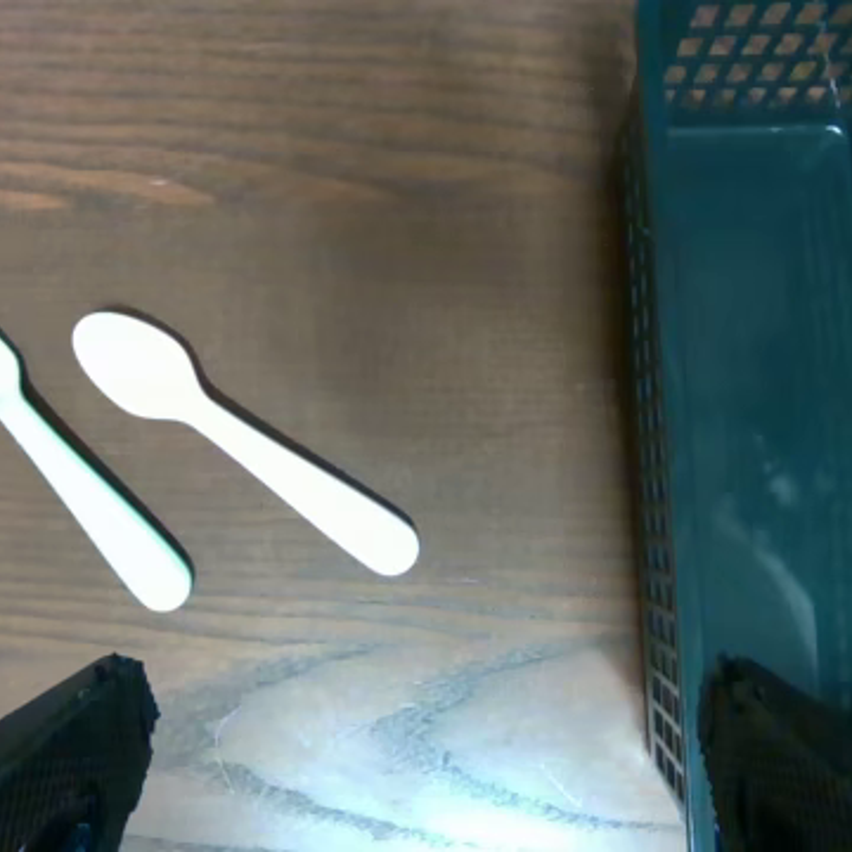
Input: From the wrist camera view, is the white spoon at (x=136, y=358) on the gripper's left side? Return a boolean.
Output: true
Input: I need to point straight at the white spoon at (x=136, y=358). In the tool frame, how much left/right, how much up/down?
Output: You'd move 11.3 cm left and 3.9 cm down.
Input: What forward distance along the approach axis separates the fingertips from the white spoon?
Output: 21.8 cm in the pointing direction.
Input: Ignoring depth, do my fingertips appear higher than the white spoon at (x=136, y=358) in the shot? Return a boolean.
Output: False.
